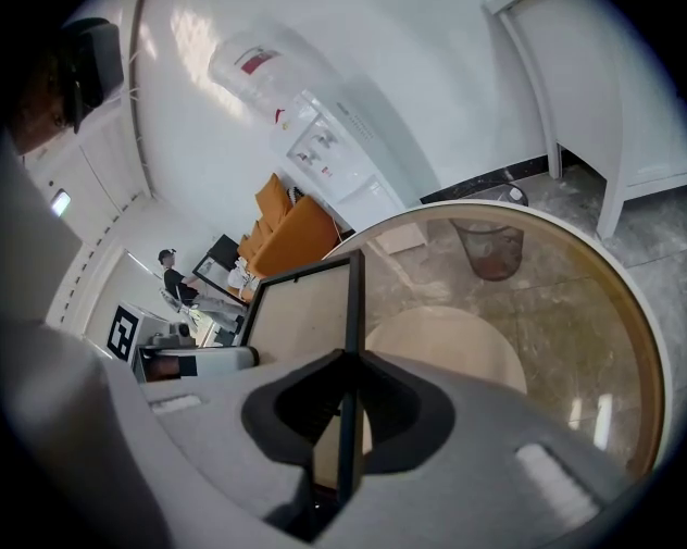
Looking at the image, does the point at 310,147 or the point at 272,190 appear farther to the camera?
the point at 272,190

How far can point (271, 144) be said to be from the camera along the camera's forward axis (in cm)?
55.0

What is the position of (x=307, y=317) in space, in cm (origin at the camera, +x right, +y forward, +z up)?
(-3.3, 14.5, -3.9)

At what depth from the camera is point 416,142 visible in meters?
0.63

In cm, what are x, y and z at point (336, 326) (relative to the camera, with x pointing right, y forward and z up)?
(-0.6, 13.2, -4.3)

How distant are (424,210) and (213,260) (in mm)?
2693

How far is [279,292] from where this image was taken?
0.556 feet

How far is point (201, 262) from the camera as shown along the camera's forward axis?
1.87m

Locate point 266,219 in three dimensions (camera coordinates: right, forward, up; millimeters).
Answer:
(-655, 1291, 467)

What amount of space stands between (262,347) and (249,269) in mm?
845

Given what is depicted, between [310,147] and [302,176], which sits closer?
[310,147]

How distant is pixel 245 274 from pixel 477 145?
2.59 metres

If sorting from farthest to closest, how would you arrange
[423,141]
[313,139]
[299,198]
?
[299,198] > [423,141] > [313,139]

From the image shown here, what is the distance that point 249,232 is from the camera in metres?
1.83

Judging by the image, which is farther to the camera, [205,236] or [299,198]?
[205,236]

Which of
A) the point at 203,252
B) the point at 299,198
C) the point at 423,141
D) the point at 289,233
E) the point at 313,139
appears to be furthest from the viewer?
the point at 203,252

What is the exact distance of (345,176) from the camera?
613 mm

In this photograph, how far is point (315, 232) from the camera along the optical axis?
3.789 feet

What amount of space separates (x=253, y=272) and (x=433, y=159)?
1.14 meters

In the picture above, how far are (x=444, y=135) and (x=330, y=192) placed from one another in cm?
62.1

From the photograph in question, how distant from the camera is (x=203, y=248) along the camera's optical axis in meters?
2.44

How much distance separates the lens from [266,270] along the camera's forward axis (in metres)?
0.88

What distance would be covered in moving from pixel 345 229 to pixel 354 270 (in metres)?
1.26
